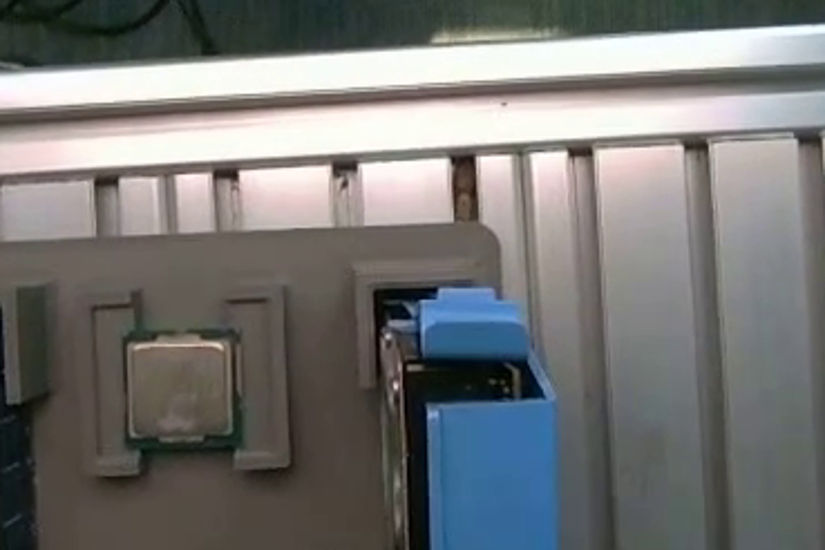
**Question:** Planning a pinch grasp on the processor chip near (x=182, y=378): how wide is it?
**Answer:** 0.034 meters or so.

**Question:** what depth is the processor chip near (x=182, y=378) at
**Answer:** Maybe 0.274 meters.

